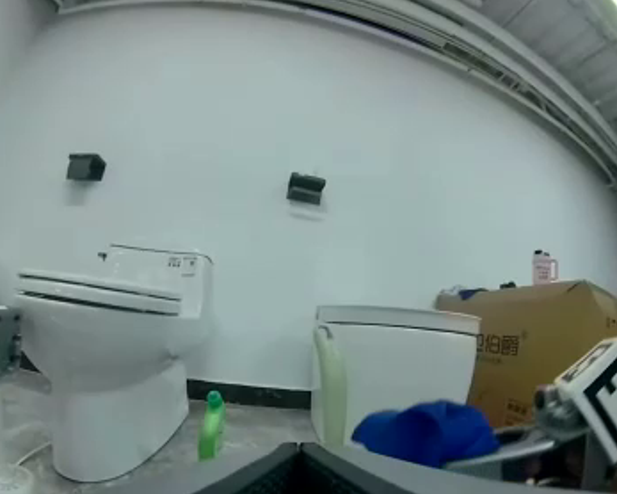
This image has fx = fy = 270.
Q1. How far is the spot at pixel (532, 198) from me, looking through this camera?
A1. The camera depth at the spot at pixel (532, 198) is 1.79 meters.

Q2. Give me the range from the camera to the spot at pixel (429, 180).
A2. From the viewpoint of this photo, the spot at pixel (429, 180) is 1.57 meters away.

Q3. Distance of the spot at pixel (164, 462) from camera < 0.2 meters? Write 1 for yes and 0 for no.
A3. 0

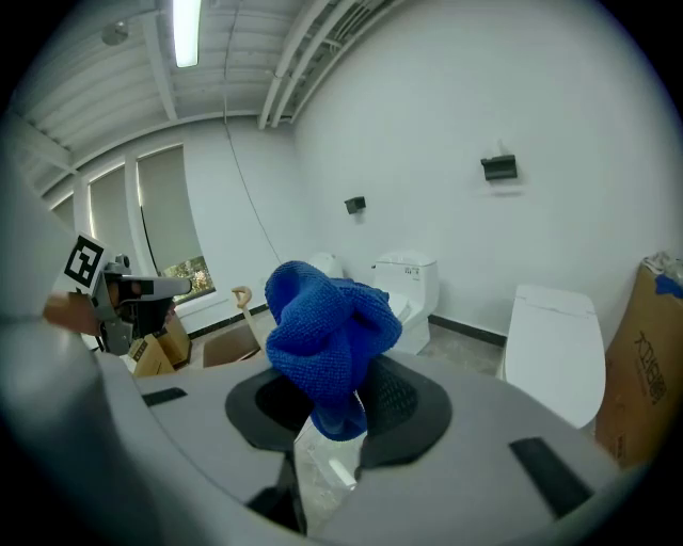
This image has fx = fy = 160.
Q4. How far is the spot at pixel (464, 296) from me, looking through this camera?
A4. The camera depth at the spot at pixel (464, 296) is 0.93 meters.

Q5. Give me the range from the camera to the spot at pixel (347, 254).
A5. From the viewpoint of this photo, the spot at pixel (347, 254) is 1.87 meters away.

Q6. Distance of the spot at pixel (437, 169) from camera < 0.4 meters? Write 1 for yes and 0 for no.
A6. 0

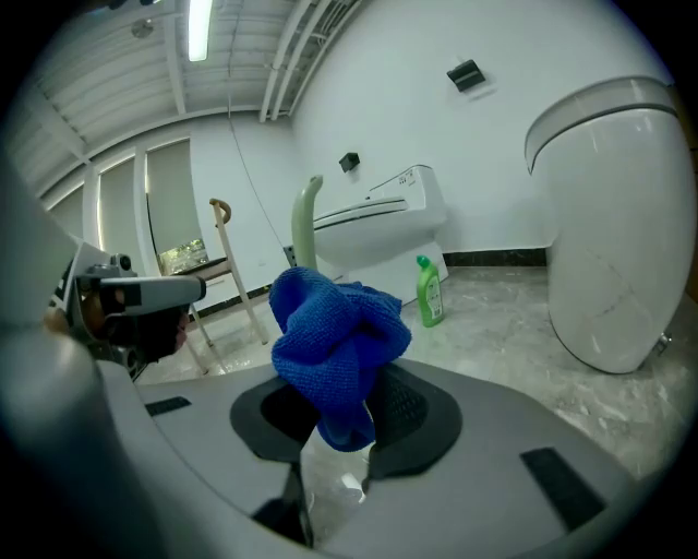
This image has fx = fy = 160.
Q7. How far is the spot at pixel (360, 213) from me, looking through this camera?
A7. The camera depth at the spot at pixel (360, 213) is 0.52 meters.

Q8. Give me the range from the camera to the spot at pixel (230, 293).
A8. From the viewpoint of this photo, the spot at pixel (230, 293) is 1.76 meters away.

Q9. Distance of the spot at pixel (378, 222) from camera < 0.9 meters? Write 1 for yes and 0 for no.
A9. 1

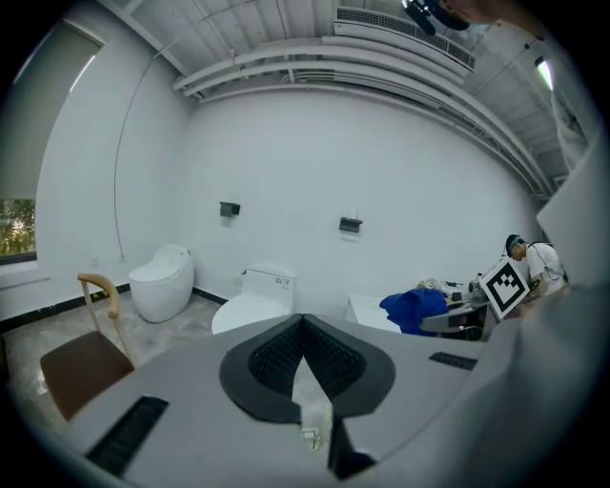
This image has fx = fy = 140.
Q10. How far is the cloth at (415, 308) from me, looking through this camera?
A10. The camera depth at the cloth at (415, 308) is 0.20 meters.

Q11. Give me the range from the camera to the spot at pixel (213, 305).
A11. From the viewpoint of this photo, the spot at pixel (213, 305) is 1.38 meters away.

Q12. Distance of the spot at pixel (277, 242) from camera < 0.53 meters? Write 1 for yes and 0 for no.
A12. 0

